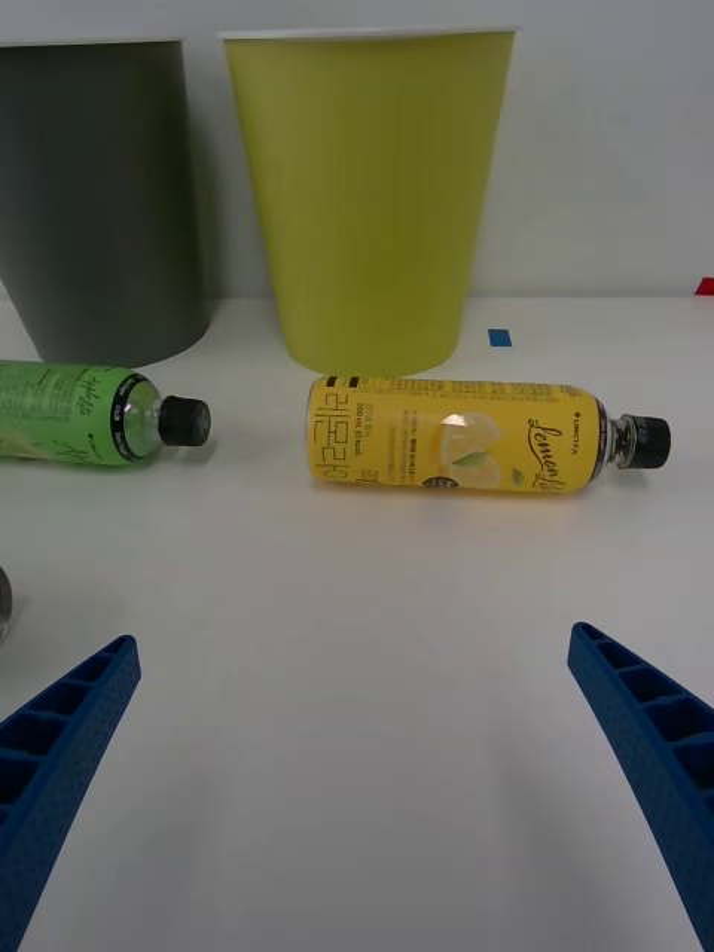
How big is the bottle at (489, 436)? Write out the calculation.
Actual span ~ 20.5 cm
Edge pixels: (307, 427), (669, 445)
Apparent span = sqrt((669 - 307)**2 + (445 - 427)**2) = 362 px
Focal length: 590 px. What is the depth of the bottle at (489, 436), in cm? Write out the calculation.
Depth = focal length * actual span / apparent span = 590 * 20.5 / 362 = 33.4 cm
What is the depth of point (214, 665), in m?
0.265
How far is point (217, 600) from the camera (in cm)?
29.6
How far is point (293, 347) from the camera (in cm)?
49.7
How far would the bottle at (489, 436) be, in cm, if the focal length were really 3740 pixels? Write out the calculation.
Depth = focal length * actual span / apparent span = 3740 * 20.5 / 362 = 211.8 cm
